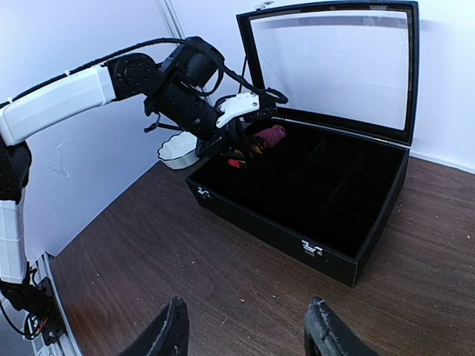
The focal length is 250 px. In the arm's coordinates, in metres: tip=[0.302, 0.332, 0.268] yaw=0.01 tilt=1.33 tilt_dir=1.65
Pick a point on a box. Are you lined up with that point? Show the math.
Box: at (317, 196)
Spot straight below the gripper: below the picture
Gap right in the picture ≈ 0.068 m
Gap up in the picture ≈ 0.254 m
Picture right, in the arm's axes = (cos(yaw), sin(yaw)) = (cos(0.01), sin(0.01)) = (1.000, 0.010)
Picture up, in the arm's axes = (-sin(yaw), cos(yaw)) = (-0.010, 1.000)
Move = gap right * picture right + gap up * picture up = 0.068 * (1.000, 0.010) + 0.254 * (-0.010, 1.000) = (0.065, 0.255) m
New position = tip + move = (0.302, 0.332) + (0.065, 0.255) = (0.367, 0.587) m
Length of the move = sqrt(0.065^2 + 0.255^2) = 0.263 m
Lined up (within 0.02 m)? 0.263 >= 0.02, so no
